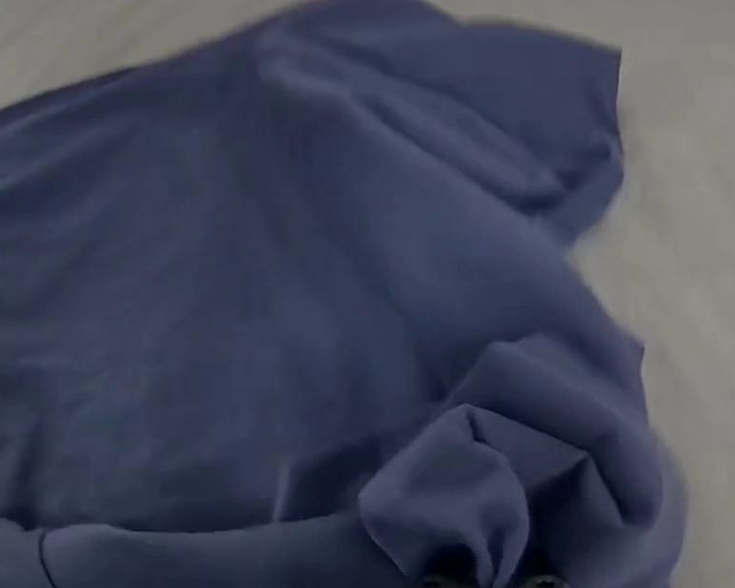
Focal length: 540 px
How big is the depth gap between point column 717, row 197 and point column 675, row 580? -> 2.7 inches.
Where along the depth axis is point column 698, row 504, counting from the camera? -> 4.2 inches.
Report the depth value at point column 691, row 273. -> 5.9 inches.
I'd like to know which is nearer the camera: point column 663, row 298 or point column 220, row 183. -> Point column 663, row 298.
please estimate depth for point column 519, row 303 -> 5.1 inches.
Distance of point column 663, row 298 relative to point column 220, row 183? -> 6.1 inches.
